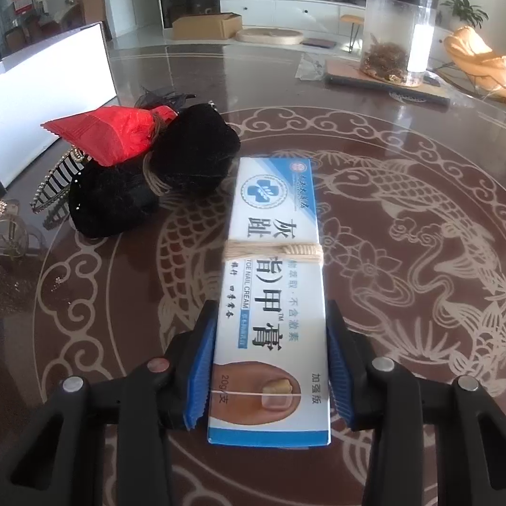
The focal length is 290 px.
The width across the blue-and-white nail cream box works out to 40 millimeters.
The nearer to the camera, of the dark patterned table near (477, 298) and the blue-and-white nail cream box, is the blue-and-white nail cream box.
